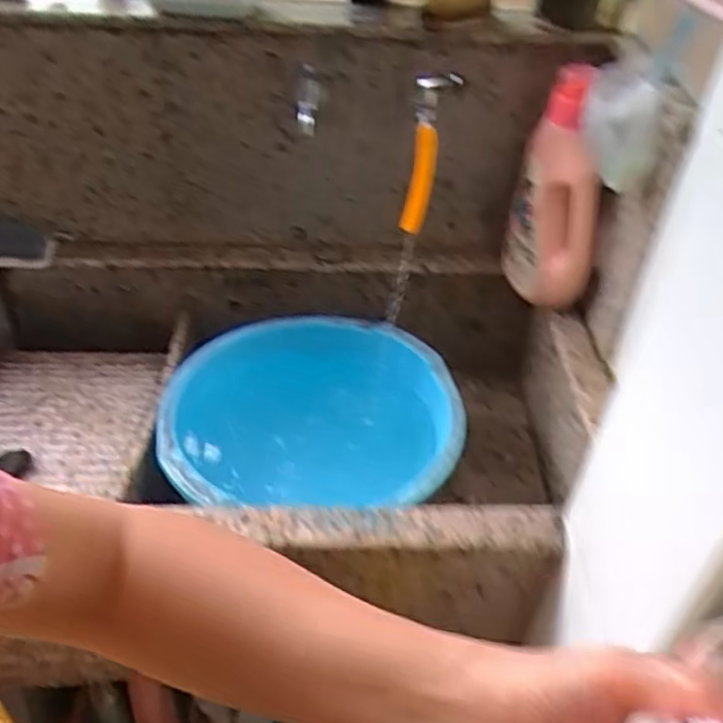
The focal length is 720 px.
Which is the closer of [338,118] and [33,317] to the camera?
[338,118]

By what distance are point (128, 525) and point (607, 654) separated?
0.236 meters

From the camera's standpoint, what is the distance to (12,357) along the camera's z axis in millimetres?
1074

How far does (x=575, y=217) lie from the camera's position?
91.5 centimetres

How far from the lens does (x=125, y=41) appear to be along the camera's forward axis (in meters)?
0.857

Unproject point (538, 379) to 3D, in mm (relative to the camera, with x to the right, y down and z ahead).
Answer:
(260, 27, 1062)

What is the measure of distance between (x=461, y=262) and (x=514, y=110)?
242mm

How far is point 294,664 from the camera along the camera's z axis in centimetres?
32.9

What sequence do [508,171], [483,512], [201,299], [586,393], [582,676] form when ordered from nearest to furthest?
[582,676]
[483,512]
[586,393]
[508,171]
[201,299]

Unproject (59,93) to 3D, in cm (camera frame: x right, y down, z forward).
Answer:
(-38.7, -34.4, 92.5)

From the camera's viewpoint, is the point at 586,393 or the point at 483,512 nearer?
the point at 483,512

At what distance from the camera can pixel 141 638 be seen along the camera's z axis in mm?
351

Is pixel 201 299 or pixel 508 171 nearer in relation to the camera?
pixel 508 171

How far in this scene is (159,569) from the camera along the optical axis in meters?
0.356

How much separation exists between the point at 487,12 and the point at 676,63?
0.225 meters

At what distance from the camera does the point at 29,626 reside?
356 millimetres

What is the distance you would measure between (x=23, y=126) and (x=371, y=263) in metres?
0.506

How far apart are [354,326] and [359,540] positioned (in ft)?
1.220

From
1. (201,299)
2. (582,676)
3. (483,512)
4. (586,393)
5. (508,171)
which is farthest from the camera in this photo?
(201,299)

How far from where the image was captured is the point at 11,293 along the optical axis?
110.6cm

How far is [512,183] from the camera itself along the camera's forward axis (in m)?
0.933

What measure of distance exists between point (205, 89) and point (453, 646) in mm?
828

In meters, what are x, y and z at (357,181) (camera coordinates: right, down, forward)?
(-0.005, -0.255, 1.024)
